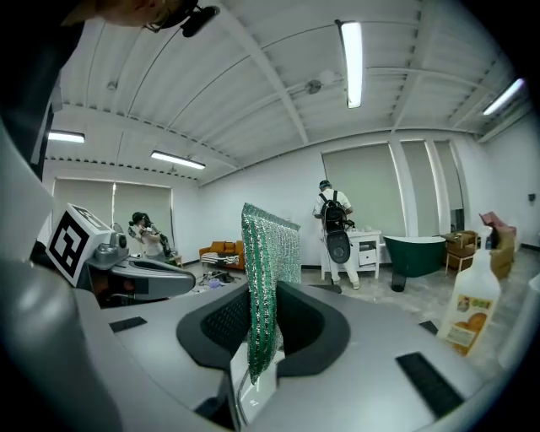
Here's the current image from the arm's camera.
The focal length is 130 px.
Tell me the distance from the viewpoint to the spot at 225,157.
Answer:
About 2.9 metres
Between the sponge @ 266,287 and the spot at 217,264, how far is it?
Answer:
About 3.4 metres
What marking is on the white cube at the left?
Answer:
It has a black and white square marker pattern on it.
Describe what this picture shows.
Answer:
A wide fisheye view from a gripper holding a sparkly green and silver scrubbing pad in a white room, with a few people, some furniture and a bottle around it.
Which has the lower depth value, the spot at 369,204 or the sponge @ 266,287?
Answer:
The sponge @ 266,287
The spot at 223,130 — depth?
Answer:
About 2.0 metres
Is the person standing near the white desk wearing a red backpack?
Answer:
No, the backpack is black.
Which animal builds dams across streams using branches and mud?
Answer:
A beaver
